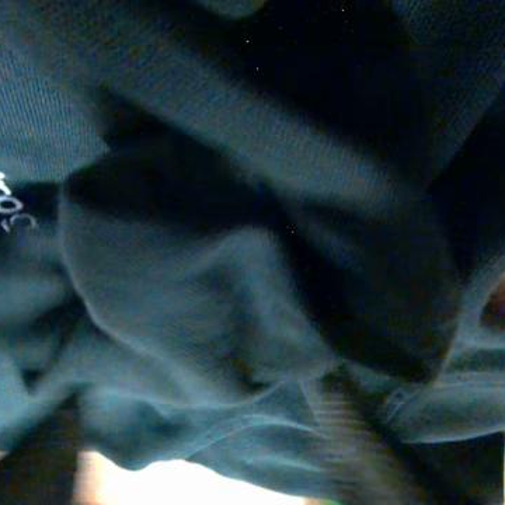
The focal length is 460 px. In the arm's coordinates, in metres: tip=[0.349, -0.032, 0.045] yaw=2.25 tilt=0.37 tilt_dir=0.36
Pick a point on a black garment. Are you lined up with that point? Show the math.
Black garment: at (169, 204)
Where the gripper would land: (226, 241)
Offset right in the picture ≈ -0.013 m
Offset up in the picture ≈ 0.026 m
Picture right, in the arm's axes = (cos(yaw), sin(yaw)) = (cos(2.25), sin(2.25)) = (-0.628, 0.778)
Picture up, in the arm's axes = (-sin(yaw), cos(yaw)) = (-0.778, -0.628)
Move = offset right × picture right + offset up × picture up = -0.013 × (-0.628, 0.778) + 0.026 × (-0.778, -0.628) = (-0.012, -0.026) m
Goal = tip + move = (0.349, -0.032) + (-0.012, -0.026) = (0.337, -0.058) m
Length of the move = √((-0.012)² + (-0.026)²) = 0.029 m
Lined up (within 0.02 m)? 0.029 ≥ 0.02, so no
